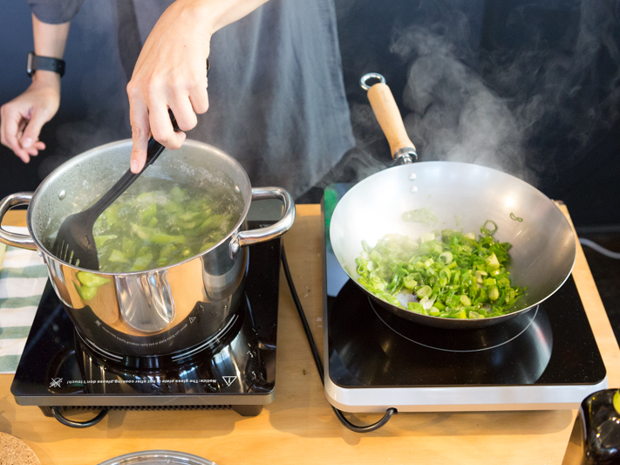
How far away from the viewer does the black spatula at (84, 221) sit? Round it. approximately 28 in
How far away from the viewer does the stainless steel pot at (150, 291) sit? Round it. approximately 25 in
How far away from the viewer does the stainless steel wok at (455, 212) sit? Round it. approximately 35 in
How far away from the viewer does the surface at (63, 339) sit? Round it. approximately 29 in
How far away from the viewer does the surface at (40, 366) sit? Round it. approximately 28 in
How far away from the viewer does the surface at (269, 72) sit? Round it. approximately 43 in
